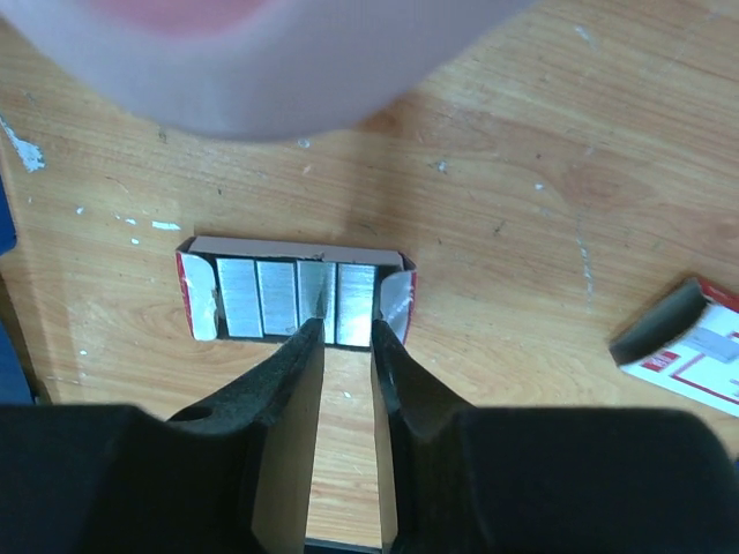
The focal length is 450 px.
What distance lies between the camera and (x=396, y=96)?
117mm

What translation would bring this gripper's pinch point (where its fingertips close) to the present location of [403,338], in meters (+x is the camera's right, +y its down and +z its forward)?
(0.020, 0.003, 0.008)

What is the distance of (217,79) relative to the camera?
4.51 inches

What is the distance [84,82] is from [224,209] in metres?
0.048

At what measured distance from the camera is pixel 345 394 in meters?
0.193

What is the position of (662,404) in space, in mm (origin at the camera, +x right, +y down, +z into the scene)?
(129, 57, 193)

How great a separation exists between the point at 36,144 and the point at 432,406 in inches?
5.17

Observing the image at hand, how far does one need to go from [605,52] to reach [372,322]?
10.2cm

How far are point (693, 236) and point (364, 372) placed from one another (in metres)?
0.124

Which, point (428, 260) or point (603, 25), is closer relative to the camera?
point (603, 25)

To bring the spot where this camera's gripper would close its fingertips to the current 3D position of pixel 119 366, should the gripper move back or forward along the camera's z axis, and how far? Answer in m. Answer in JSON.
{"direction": "forward", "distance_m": 0.036}

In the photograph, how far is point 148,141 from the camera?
126 millimetres

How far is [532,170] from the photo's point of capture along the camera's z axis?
129 millimetres

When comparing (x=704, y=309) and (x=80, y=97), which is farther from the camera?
(x=704, y=309)

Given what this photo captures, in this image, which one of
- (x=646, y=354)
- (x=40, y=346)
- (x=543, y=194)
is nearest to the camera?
(x=543, y=194)

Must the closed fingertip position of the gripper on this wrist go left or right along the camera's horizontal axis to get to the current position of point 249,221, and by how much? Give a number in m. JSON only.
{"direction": "left", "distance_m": 0.030}

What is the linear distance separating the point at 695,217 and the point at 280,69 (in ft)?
0.428

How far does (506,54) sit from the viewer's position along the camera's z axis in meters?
0.111

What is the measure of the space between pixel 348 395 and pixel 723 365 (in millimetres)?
141

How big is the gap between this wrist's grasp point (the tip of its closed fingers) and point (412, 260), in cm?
3.3

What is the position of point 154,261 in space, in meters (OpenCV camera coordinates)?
(-0.072, -0.004, 0.152)

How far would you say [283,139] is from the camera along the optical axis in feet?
0.410

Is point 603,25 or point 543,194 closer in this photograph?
point 603,25

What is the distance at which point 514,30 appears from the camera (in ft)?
0.352

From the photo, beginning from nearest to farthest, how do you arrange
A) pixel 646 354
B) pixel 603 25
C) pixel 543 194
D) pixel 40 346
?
pixel 603 25 < pixel 543 194 < pixel 646 354 < pixel 40 346

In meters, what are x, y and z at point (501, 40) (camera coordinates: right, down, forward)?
(0.033, -0.057, 0.109)

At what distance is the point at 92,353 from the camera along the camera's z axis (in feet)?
0.593
